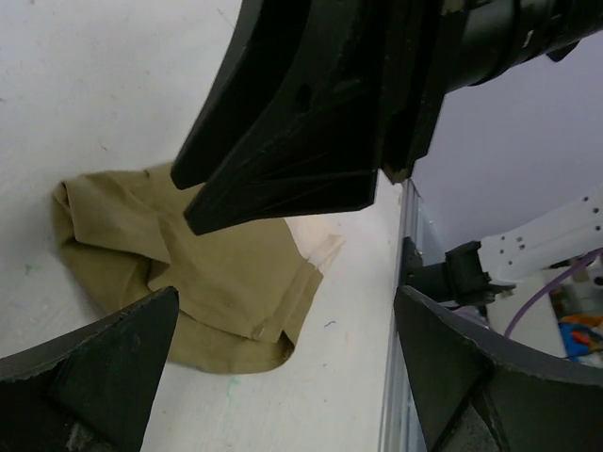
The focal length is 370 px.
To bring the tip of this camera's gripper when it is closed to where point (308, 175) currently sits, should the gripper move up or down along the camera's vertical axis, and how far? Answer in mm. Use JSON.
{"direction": "up", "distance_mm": 47}

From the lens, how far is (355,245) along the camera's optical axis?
1.635ft

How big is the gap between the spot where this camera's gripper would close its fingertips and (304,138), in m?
0.06

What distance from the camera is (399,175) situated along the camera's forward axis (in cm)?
15.5

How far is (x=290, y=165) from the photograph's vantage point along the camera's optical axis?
0.487 feet

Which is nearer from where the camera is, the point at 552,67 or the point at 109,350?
the point at 109,350

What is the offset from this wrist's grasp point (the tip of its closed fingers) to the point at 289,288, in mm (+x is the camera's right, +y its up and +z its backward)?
(-8, -30, -188)

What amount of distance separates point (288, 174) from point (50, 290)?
133 mm

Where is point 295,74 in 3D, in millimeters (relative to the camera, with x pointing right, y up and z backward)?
(-4, 48, -113)

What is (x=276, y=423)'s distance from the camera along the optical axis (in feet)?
0.93

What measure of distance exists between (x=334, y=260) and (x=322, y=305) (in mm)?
66

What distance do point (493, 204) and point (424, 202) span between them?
0.15m

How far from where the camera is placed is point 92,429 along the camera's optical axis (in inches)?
3.41

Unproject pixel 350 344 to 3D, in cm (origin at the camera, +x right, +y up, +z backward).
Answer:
(4.9, -13.0, -41.4)

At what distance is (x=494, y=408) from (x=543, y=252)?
1.369 ft

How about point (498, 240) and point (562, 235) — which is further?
point (498, 240)

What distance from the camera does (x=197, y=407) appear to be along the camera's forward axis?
0.23m

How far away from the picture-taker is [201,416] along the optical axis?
23.0 cm

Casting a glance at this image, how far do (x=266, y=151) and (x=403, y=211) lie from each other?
2.048 ft

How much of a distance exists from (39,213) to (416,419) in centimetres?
49.6

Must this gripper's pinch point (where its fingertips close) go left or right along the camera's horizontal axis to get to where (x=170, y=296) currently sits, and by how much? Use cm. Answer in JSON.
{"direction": "left", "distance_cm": 4.4}

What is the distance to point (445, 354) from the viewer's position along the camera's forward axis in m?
0.10

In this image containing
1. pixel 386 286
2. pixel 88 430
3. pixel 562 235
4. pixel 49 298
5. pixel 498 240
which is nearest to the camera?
pixel 88 430

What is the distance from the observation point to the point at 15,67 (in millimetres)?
194

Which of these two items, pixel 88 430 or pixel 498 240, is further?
pixel 498 240

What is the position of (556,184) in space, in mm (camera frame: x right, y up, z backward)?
(504, 91, -737)

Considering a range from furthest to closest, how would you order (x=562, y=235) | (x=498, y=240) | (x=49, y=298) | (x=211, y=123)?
(x=498, y=240) > (x=562, y=235) > (x=49, y=298) > (x=211, y=123)
